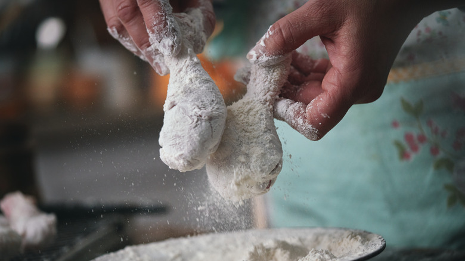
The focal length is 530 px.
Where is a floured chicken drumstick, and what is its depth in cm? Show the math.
Pixel: (191, 103)
Opposite edges: (189, 170), (192, 9)
Size in pixels = sqrt((192 - 189)^2 + (170 - 9)^2) = 161 px
Real size ≈ 12.5 cm
Depth = focal length * real size / size in pixels = 530 * 12.5 / 161 = 41.1 cm
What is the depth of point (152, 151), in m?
0.57
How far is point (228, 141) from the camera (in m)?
0.43
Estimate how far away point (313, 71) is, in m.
0.51
